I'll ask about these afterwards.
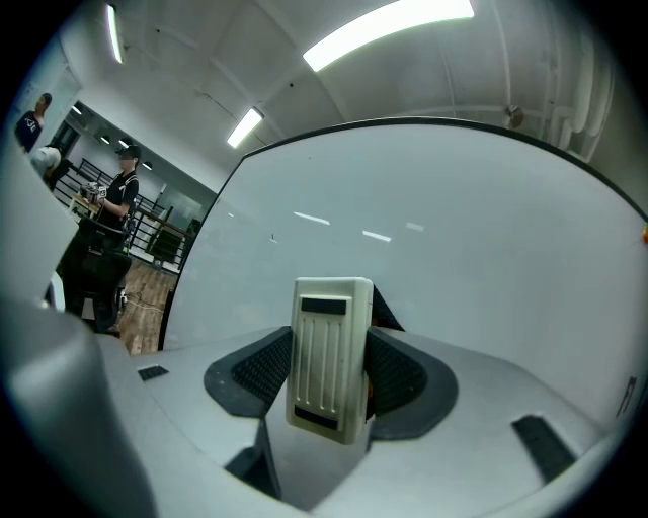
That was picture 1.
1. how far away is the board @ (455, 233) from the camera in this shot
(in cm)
12.5
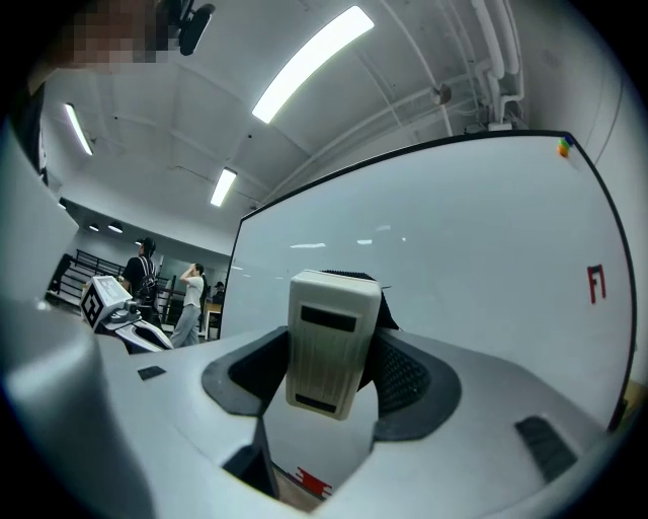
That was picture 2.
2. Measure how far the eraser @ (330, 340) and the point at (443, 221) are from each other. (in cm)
25.7
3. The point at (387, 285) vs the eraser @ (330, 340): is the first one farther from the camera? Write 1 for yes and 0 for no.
1
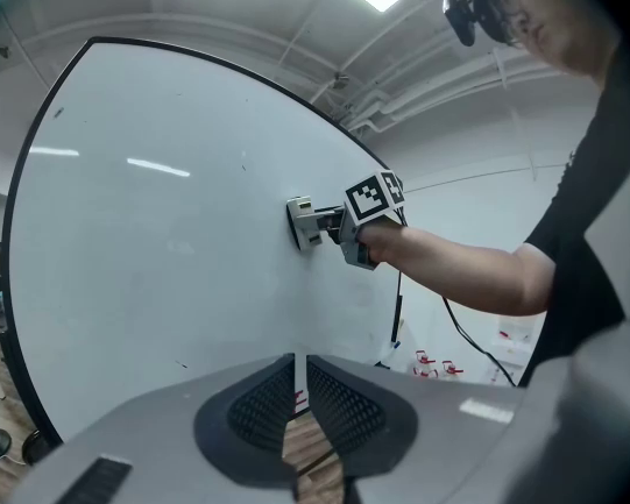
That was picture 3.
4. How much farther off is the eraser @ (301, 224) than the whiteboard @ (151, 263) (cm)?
14.5
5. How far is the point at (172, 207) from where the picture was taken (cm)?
22.6
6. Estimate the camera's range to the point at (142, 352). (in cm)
17.7
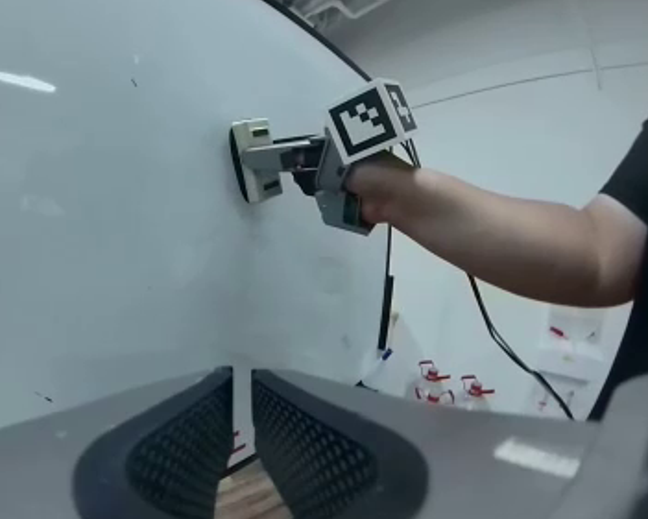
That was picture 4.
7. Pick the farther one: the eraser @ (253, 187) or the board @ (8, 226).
eraser
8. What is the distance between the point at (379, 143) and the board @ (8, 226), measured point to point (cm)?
37.0
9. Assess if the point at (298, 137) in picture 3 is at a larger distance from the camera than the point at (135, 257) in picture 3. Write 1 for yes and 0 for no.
1
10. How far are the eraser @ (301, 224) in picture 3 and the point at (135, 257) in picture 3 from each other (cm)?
29.4
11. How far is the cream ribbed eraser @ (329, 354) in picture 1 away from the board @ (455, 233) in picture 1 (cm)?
15.7
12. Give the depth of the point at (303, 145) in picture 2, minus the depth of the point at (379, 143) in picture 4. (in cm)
200.5
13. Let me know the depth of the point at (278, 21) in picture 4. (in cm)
42.0
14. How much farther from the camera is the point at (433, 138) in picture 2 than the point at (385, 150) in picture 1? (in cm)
142.1
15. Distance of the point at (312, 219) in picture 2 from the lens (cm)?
39.3
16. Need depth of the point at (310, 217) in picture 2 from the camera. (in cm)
40.2
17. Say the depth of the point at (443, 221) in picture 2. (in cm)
21.6
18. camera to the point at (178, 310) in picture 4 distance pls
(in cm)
32.4
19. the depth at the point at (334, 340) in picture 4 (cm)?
68.2
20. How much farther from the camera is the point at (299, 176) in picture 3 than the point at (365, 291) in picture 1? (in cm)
31.3
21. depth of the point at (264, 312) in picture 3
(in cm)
33.5
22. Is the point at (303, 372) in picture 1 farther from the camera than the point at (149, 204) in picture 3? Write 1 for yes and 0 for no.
0
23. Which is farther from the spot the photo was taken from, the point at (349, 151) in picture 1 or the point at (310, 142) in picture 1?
point at (310, 142) in picture 1
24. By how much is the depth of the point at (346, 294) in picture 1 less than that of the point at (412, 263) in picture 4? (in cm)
183.8
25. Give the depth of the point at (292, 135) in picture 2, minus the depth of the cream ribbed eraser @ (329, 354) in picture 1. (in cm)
199.5
